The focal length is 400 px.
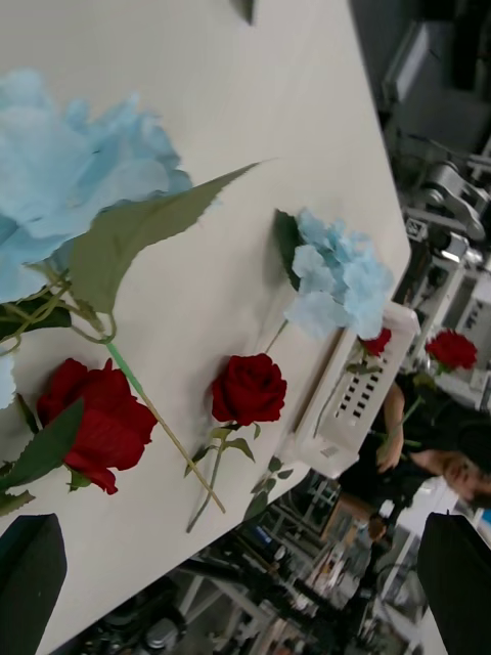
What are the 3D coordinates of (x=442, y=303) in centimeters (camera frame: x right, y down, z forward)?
(144.3, -17.7, 289.6)

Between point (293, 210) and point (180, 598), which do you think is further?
point (180, 598)

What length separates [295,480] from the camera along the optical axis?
1093 millimetres

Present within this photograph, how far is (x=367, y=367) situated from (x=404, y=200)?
1625 millimetres

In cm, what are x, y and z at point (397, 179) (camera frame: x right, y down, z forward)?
(87.8, -84.6, 227.5)

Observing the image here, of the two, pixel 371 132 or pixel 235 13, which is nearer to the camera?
pixel 235 13

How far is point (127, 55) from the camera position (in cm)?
22.6

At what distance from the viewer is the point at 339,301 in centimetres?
44.5

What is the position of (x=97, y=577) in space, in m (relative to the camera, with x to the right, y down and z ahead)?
(-0.159, 0.273, 0.432)

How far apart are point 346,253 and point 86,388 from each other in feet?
1.024

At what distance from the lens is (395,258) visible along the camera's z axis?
98.7cm

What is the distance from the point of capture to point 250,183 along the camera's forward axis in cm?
37.1

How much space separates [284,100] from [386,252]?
59.2 centimetres

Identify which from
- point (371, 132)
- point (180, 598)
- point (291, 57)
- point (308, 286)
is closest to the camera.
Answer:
point (291, 57)

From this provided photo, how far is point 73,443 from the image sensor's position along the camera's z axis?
244 mm

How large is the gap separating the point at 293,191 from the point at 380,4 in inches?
84.32

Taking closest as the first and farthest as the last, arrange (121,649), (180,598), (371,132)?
(371,132)
(121,649)
(180,598)

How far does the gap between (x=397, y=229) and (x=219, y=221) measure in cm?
66.1

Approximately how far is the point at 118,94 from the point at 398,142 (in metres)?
3.049

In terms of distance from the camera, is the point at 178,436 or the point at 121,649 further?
the point at 121,649

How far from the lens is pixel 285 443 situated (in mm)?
843

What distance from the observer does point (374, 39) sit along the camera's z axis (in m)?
2.029

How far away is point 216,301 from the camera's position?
0.405 meters
